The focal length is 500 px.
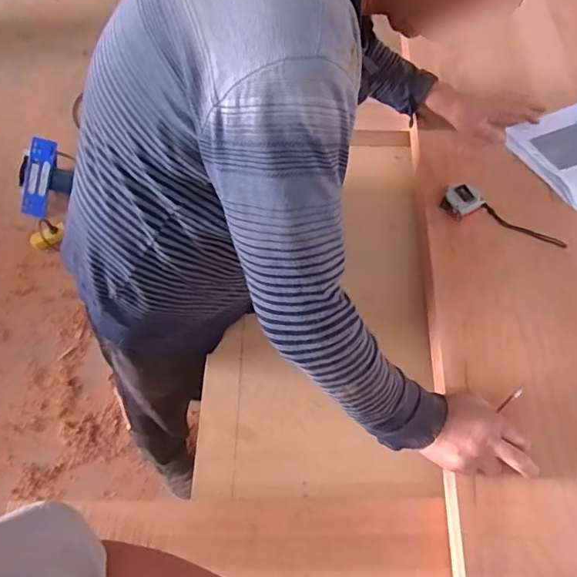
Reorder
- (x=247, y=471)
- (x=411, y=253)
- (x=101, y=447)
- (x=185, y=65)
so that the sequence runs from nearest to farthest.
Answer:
(x=185, y=65) < (x=247, y=471) < (x=411, y=253) < (x=101, y=447)

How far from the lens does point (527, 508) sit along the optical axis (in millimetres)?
635

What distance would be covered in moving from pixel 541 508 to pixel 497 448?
0.101m

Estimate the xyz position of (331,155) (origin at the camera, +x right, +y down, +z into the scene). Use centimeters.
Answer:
(4.0, -12.4, 46.6)

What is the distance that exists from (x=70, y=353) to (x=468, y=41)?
4.712ft

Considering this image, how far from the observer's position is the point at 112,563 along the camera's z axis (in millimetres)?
355

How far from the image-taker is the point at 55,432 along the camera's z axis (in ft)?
4.831

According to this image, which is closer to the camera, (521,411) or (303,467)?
(521,411)

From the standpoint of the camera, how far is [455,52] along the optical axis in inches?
43.20

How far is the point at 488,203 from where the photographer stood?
0.876 meters

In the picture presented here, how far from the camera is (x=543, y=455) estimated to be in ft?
2.165

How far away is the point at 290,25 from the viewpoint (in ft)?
1.349

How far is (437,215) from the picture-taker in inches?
34.18

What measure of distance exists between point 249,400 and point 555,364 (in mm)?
463

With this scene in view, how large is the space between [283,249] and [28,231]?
153.1cm

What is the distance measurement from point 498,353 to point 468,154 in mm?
392

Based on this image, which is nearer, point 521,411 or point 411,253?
point 521,411

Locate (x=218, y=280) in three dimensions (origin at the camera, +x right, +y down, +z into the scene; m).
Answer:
(-0.098, -0.012, 0.699)

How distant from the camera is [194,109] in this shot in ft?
1.586

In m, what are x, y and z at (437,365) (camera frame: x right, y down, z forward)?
(0.223, 0.115, 0.747)

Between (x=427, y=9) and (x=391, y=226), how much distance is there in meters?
0.480

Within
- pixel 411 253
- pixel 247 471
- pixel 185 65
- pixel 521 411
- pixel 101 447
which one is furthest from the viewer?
pixel 101 447

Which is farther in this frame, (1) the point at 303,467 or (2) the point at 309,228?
(1) the point at 303,467
